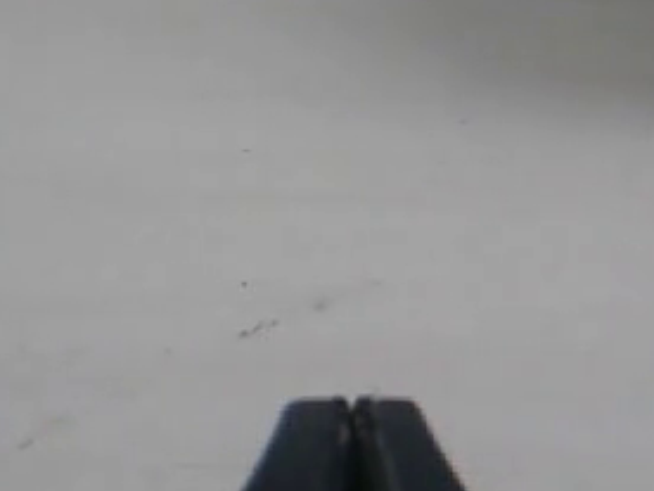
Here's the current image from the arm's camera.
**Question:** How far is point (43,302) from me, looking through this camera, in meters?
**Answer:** 0.393m.

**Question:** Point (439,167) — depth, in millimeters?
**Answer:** 461mm.

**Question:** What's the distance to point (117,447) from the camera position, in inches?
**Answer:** 13.6in.

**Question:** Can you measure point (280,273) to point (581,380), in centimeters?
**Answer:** 10.8cm.

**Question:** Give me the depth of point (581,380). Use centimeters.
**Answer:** 37.1cm.

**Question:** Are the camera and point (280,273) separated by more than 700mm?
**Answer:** No.

